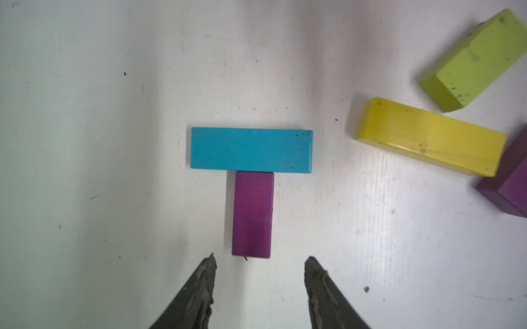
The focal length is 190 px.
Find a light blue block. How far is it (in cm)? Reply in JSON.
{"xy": [226, 149], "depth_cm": 13.6}
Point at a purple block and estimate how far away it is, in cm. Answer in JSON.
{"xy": [255, 184], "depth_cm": 13.5}
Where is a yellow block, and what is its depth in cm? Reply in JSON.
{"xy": [451, 143], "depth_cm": 12.5}
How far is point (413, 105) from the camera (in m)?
0.140
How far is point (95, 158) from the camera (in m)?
0.160
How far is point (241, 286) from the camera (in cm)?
15.2
